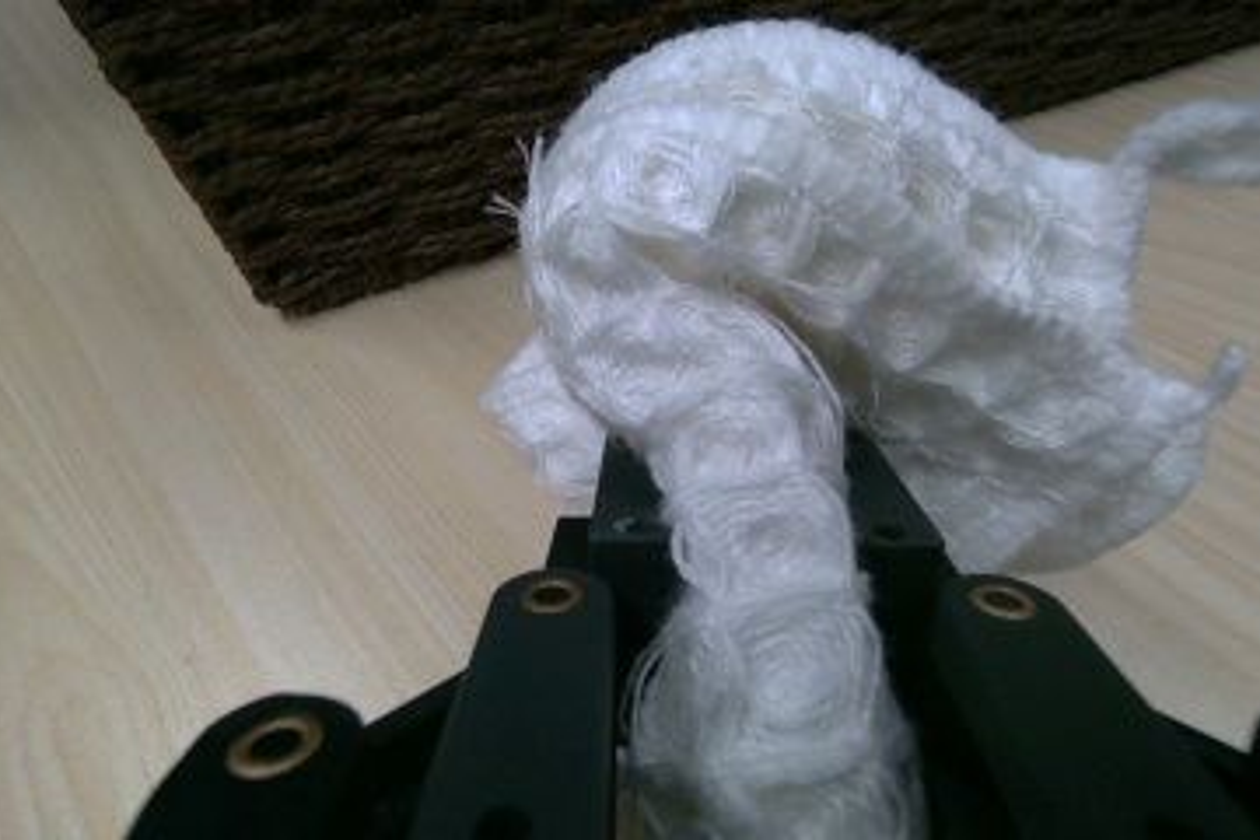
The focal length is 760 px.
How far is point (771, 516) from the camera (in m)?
0.073
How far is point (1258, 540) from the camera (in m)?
0.163
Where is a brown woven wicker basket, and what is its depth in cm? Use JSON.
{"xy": [334, 113], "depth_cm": 19.2}
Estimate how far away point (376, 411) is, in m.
0.206
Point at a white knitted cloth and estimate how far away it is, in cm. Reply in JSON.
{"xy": [813, 253], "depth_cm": 8.0}
